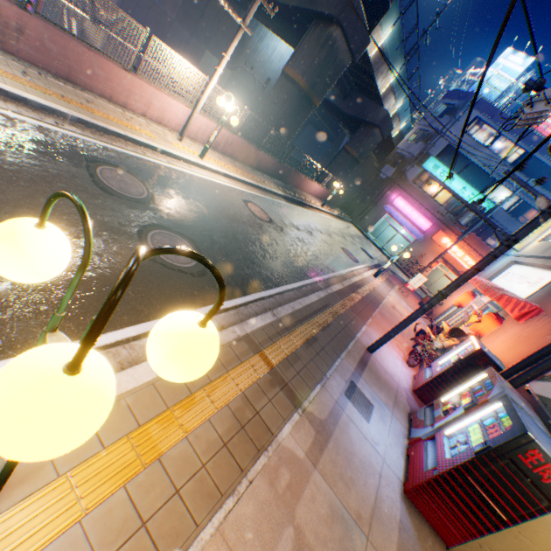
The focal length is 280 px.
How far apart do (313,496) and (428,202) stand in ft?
102

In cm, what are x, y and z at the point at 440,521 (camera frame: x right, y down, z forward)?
(249, 372, 426)

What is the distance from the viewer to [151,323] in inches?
156

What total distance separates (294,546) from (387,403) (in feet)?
13.5

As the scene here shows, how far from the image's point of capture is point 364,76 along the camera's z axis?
22.2 m

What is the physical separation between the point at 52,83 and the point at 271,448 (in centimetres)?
940

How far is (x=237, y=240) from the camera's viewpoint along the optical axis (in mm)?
7901

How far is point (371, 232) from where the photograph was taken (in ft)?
114

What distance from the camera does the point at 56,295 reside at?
3.34 meters

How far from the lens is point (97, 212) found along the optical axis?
4.89 metres

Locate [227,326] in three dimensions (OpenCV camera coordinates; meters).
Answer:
(-0.84, 0.90, 4.93)

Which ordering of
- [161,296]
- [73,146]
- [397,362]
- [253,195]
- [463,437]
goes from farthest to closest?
[253,195] > [397,362] > [73,146] > [463,437] > [161,296]

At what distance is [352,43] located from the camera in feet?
50.7

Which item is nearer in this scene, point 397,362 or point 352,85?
point 397,362

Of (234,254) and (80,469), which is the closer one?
(80,469)

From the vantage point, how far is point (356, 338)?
785cm

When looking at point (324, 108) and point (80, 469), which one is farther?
point (324, 108)

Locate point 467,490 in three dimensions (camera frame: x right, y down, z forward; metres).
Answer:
(2.76, 3.09, 4.06)

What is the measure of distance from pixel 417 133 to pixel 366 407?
33836 mm

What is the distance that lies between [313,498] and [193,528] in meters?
1.60

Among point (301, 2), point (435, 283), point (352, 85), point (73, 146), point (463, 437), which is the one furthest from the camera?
point (435, 283)

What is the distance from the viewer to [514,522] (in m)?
3.83

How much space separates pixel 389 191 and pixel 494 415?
29.3 metres
